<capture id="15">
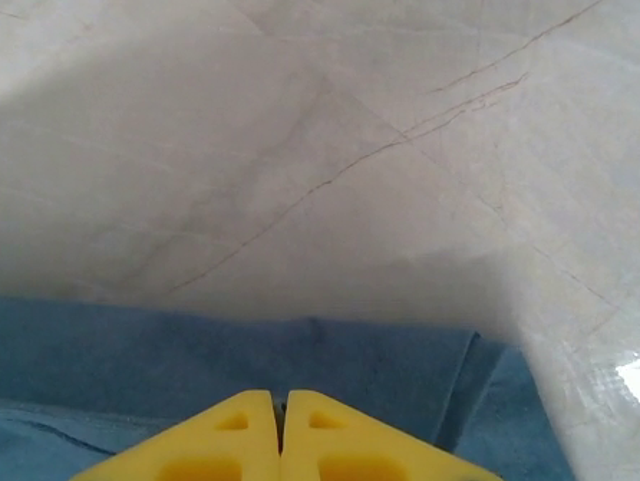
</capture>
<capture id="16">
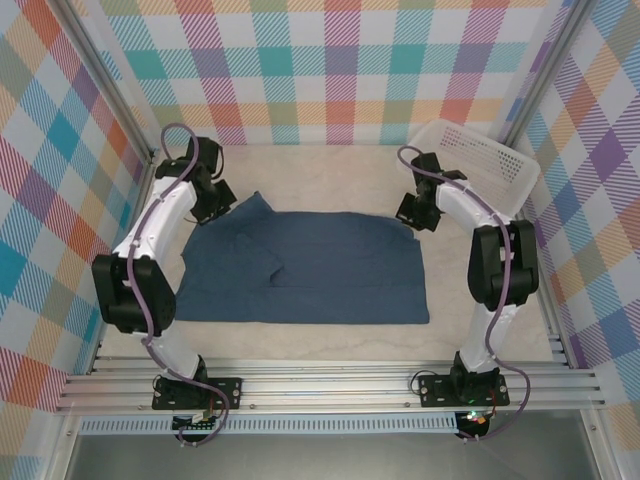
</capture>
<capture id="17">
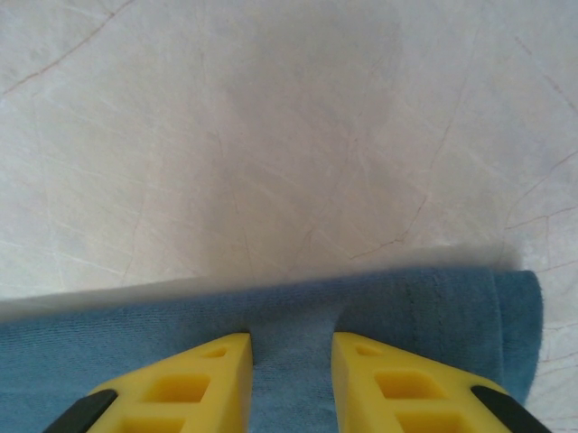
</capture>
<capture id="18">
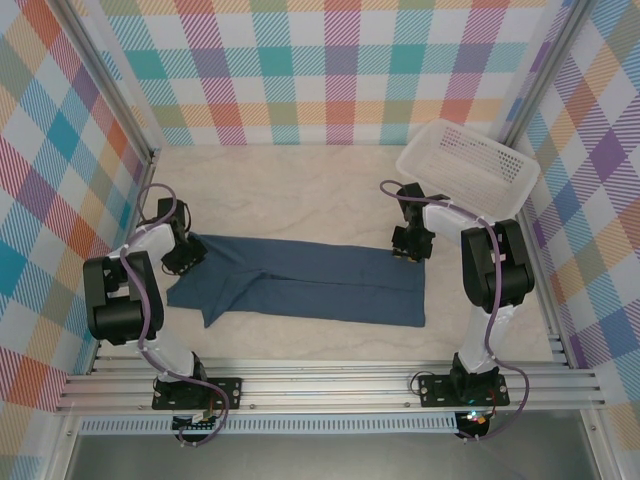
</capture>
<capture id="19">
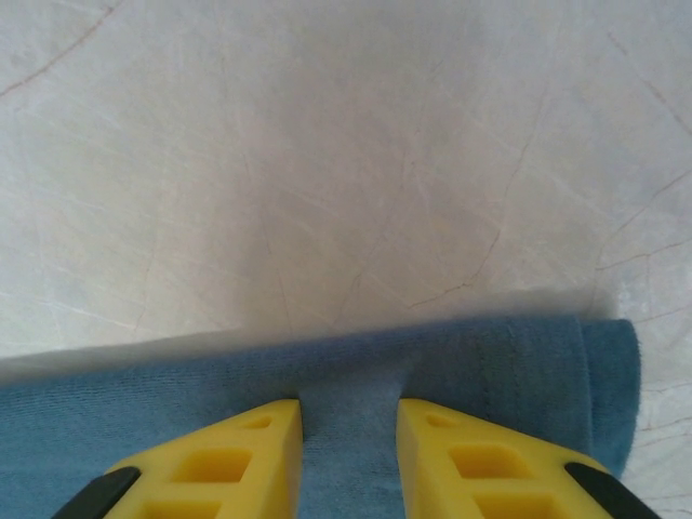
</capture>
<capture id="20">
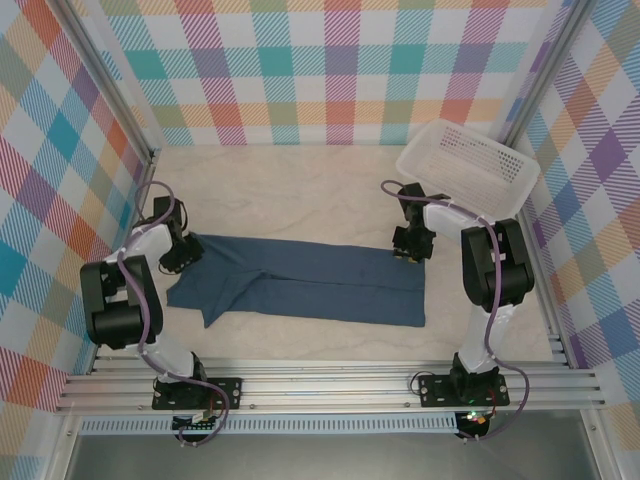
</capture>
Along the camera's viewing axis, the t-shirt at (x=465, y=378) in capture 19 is 8.4 cm out.
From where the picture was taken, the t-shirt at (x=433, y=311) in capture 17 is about 8.1 cm away.
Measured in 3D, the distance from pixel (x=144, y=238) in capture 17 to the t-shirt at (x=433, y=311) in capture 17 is 7.1 cm.
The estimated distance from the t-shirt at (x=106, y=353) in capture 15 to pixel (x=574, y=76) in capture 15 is 15.1 cm.
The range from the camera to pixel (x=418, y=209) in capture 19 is 7.6 cm.
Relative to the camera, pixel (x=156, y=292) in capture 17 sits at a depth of 9.3 cm.
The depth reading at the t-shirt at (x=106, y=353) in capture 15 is 17.3 cm.
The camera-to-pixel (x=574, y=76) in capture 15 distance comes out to 13.5 cm.
